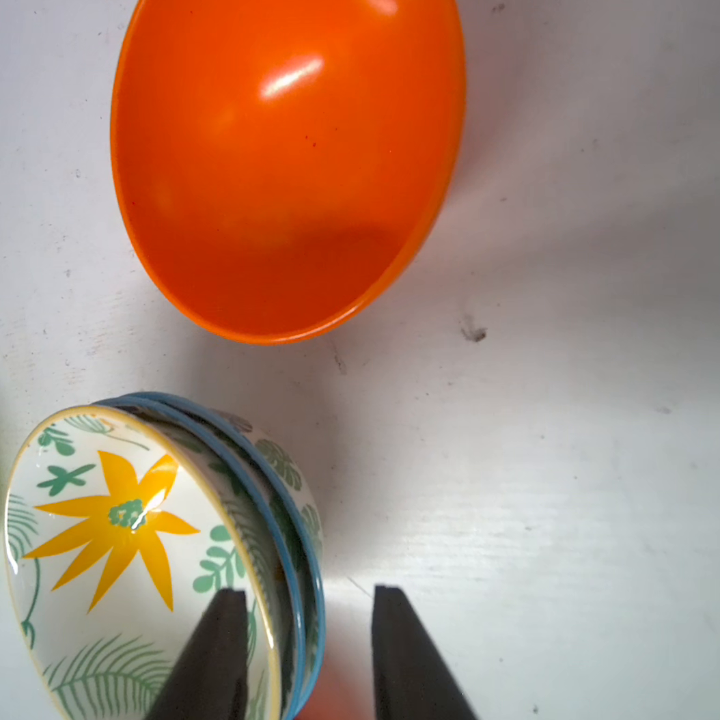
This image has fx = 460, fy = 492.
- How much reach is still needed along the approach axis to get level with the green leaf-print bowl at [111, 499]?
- Around 7.8 centimetres.
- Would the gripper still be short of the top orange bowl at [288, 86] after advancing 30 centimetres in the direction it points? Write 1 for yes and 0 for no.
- 0
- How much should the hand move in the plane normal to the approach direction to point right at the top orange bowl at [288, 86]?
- 0.7 centimetres left and 9.3 centimetres up.
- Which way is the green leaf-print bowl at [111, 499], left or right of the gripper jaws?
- Left.
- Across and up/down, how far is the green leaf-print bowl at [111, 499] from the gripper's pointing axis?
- 8.0 centimetres left and 4.5 centimetres down.
